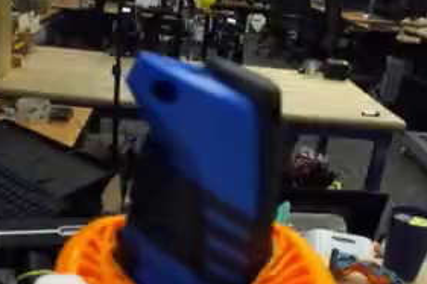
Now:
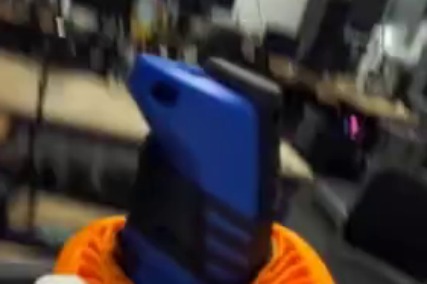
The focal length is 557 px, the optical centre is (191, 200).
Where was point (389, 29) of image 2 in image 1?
out of view
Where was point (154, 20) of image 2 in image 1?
out of view
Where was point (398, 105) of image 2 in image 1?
out of view
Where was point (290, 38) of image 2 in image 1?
out of view
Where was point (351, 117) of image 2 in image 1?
out of view
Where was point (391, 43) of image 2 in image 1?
out of view
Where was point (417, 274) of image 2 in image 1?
out of view
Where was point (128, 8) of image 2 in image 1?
out of view
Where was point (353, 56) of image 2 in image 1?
out of view
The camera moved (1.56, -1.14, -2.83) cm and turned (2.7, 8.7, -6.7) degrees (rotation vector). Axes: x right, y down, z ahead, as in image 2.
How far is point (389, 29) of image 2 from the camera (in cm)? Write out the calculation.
Same point in image 1: out of view, so can't triangulate
Estimated depth ≈ 516.7 cm
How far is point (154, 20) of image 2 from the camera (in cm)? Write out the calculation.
Same point in image 1: out of view, so can't triangulate
Estimated depth ≈ 458.6 cm
